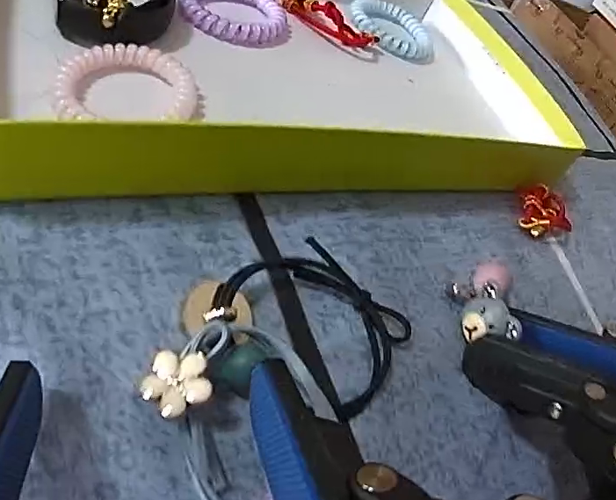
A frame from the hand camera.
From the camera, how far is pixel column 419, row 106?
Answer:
~0.255 m.
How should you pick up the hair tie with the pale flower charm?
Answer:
Gently, without crushing the flower.
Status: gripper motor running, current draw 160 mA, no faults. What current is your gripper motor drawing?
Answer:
My gripper motor is drawing 160 mA.
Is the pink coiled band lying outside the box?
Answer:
No, the pink coiled band is inside the box.
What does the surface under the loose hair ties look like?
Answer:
It is a mottled blue-grey with a dark stripe running across it.
